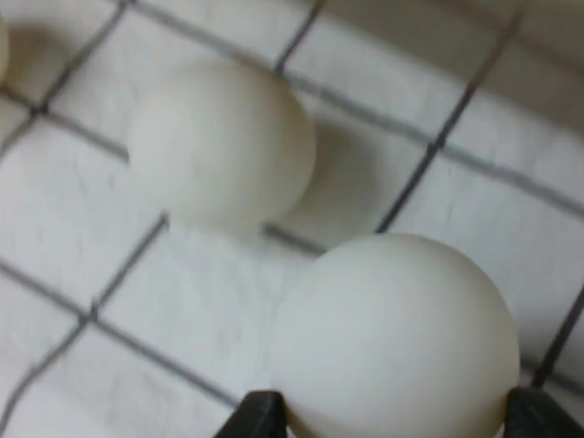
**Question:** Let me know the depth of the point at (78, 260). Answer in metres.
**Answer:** 0.185 metres.

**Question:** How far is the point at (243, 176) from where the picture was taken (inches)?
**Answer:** 6.1 inches.

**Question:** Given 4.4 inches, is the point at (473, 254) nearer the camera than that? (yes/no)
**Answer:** No.

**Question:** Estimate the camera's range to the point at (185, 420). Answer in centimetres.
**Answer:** 16.5 centimetres.

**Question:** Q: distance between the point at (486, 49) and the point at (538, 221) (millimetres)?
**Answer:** 49 millimetres.

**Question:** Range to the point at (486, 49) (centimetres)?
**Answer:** 19.0 centimetres.

